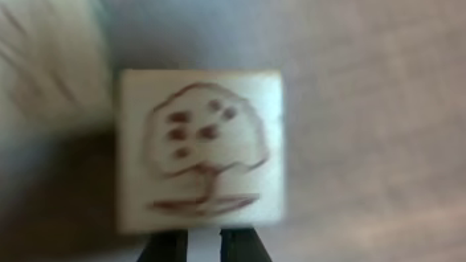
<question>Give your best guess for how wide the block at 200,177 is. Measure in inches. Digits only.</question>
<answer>1.2</answer>
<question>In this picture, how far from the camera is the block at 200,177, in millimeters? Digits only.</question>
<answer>80</answer>
